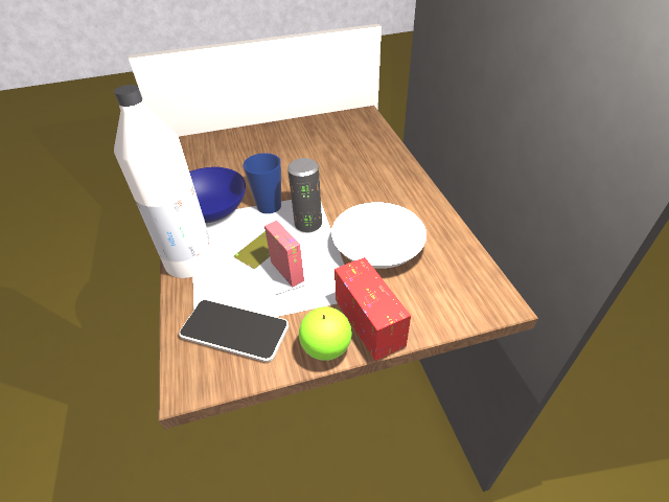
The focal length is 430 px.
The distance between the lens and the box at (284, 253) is 67 centimeters.
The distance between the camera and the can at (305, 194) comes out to 75 centimeters.
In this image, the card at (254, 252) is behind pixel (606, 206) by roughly 16 centimeters.
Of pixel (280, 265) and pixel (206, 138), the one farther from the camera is pixel (206, 138).
